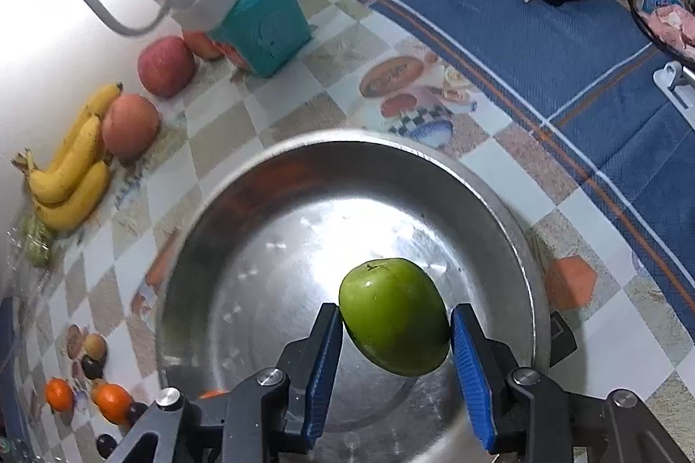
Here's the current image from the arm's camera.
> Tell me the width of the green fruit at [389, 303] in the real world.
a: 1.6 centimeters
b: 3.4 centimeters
b
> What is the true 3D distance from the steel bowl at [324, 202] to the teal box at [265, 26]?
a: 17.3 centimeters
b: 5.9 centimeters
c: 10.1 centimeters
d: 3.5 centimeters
a
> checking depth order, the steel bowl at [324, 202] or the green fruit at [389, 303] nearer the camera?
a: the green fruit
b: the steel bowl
a
